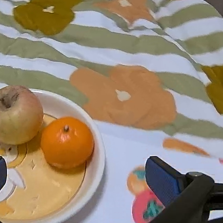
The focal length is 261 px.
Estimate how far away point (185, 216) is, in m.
0.065
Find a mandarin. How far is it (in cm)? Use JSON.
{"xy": [67, 142], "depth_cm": 28.5}
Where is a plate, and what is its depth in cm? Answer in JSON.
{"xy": [98, 160], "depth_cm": 29.1}
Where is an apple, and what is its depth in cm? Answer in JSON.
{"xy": [14, 114], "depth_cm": 28.9}
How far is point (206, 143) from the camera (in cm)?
55.1
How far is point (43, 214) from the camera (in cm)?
26.4
